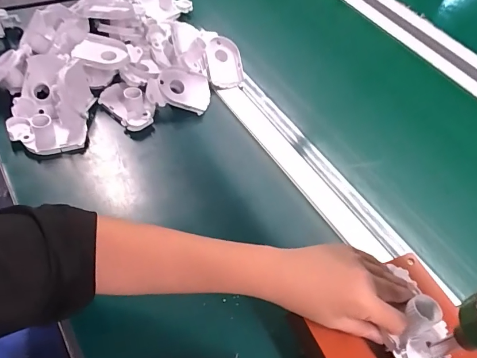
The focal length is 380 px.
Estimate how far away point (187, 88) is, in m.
0.594
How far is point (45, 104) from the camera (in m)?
0.518
